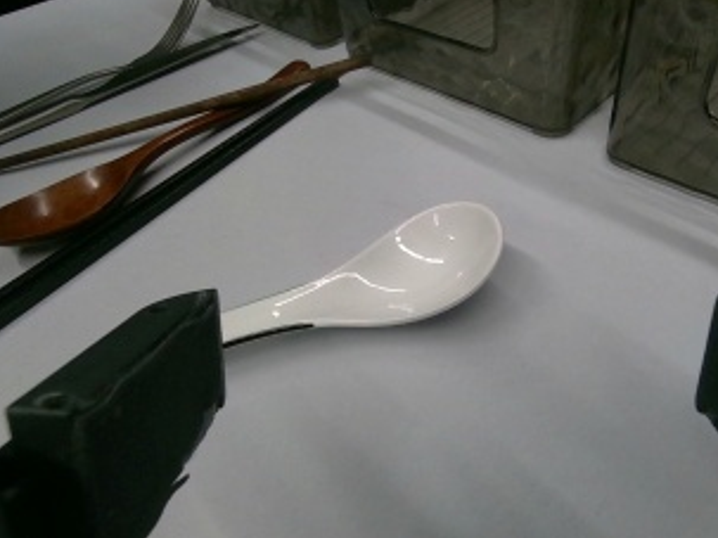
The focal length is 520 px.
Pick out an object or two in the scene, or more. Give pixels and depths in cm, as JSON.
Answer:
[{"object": "white ceramic spoon", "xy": [404, 271], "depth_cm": 17.1}]

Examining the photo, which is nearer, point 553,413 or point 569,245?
point 553,413

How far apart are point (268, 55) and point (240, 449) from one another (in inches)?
10.26

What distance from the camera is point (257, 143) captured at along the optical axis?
264 millimetres

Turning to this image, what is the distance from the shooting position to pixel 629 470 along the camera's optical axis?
12.5 cm

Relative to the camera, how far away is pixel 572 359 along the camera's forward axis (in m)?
0.149

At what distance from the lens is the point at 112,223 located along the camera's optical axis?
0.234m

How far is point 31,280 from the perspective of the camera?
0.220 meters

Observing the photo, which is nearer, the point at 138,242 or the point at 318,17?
the point at 138,242

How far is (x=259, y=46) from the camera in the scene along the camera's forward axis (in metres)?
0.345

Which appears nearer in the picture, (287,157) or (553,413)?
(553,413)

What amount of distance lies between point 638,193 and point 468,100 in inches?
3.78

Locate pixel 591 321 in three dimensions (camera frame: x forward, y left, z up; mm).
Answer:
(156, -73, -16)

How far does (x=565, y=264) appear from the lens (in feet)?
0.569

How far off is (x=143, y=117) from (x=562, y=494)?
0.289 metres

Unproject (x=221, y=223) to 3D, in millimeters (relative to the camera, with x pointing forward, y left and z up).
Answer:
(226, 58, 19)

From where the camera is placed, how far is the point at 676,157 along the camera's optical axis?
0.180m

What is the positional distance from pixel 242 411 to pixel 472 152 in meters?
0.143
